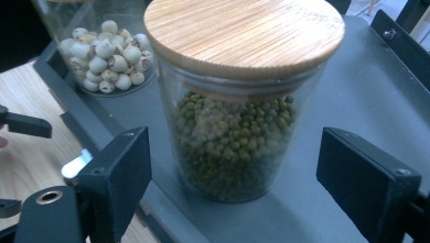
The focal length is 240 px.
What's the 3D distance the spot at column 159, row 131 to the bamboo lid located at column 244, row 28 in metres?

0.102

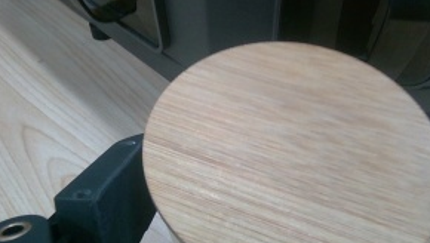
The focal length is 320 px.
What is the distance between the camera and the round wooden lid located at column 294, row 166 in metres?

0.060

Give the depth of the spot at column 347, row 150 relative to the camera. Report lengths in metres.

0.061

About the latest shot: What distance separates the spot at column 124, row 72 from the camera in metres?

0.222

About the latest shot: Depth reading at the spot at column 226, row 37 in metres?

0.143

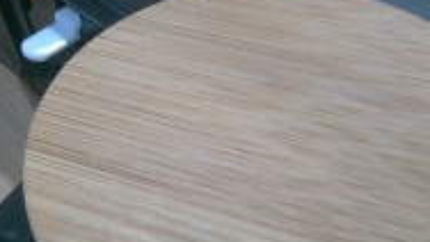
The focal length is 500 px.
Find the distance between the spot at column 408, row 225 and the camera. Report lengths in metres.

0.067

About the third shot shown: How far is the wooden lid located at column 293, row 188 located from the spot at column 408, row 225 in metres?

0.016

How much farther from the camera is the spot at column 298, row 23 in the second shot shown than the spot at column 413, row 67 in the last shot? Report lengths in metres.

0.045

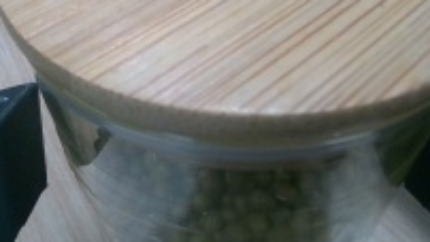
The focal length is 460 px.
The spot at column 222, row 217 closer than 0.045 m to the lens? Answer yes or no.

no

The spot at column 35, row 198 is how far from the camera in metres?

0.095

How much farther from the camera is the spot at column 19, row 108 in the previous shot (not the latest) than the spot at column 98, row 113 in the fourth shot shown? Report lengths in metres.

0.228

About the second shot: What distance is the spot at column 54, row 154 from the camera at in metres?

0.178

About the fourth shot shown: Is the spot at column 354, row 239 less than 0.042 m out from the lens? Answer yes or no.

no

